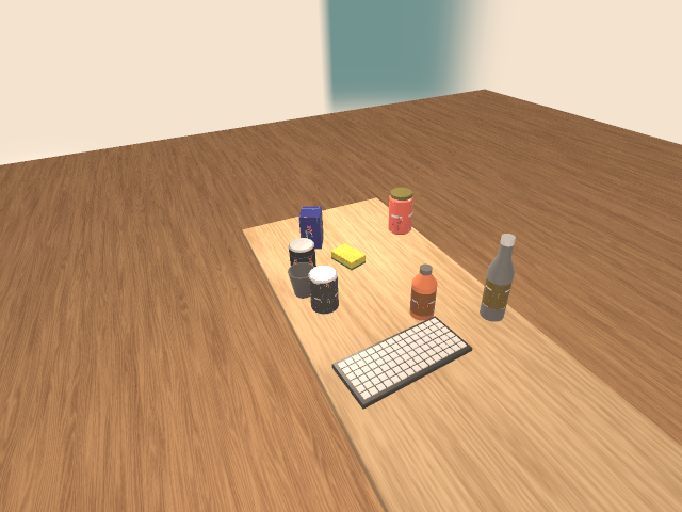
### camera to point [296, 244] distance pls
Roughly is fine.
Approximately 119 cm.

### Is the bottle at pixel [499, 282] or is the box at pixel [311, 224] the farther one from the camera?
The box is the more distant one.

### Which would the camera see as farther away: point [355, 396] or point [668, 303]?
My answer is point [668, 303].

### What's the distance to the cup at pixel [301, 284] from the camera position? Roughly is fine.
I'd estimate 112 cm.

### I'd like to know which is nearer the camera: the sponge at pixel [348, 256] or point [444, 329].
Point [444, 329] is closer.

### Which of these two is further from the camera: point [353, 365], point [387, 288]?
Probably point [387, 288].

